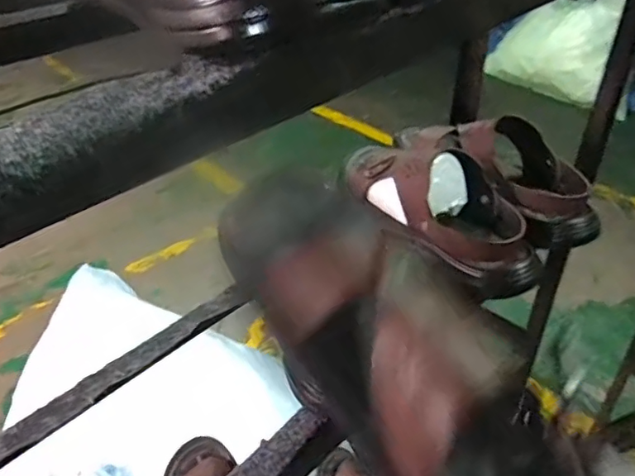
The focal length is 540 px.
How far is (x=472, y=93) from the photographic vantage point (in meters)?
0.754

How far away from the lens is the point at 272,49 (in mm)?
216

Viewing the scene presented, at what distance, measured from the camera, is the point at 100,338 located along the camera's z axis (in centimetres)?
149.4

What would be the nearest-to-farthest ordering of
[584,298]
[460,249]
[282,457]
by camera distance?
[282,457] < [460,249] < [584,298]

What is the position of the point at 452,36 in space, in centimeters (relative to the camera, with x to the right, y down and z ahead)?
(17.5, -26.1, 70.2)

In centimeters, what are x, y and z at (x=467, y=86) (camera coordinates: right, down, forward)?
(20.6, -20.9, 74.6)

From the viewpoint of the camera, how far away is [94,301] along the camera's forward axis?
63.21 inches

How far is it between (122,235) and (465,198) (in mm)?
2524

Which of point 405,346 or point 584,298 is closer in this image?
point 405,346

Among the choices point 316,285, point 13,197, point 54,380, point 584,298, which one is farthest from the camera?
point 584,298

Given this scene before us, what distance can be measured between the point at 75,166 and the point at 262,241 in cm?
16.9

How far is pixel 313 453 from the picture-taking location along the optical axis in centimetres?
40.1

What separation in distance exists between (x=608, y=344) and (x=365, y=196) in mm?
1843

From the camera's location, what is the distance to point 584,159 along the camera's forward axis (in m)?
0.718

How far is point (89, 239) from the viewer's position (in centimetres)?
261.6

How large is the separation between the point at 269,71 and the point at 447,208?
0.403 metres

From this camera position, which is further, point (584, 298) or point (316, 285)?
point (584, 298)

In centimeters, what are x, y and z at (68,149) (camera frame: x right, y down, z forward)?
(-7.7, -2.7, 16.5)

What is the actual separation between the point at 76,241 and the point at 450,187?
2.353 metres

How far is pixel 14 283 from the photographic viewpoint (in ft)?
7.173

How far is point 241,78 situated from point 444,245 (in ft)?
1.231

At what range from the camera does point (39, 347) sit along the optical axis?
1.473 m

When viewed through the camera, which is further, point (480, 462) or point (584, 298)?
point (584, 298)
